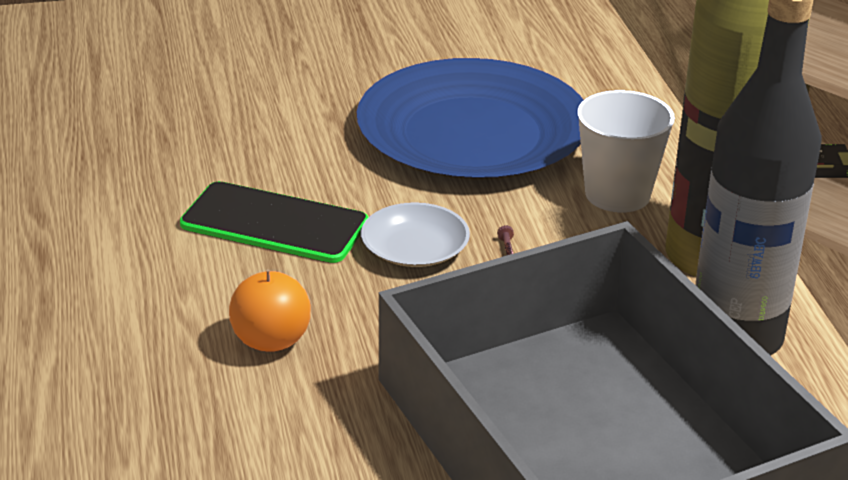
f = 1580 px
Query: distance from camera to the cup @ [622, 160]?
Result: 137cm
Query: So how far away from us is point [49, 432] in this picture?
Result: 116cm
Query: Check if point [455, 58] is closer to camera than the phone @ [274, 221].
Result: no
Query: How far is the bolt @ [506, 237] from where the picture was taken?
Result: 136cm
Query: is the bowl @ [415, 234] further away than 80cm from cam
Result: yes
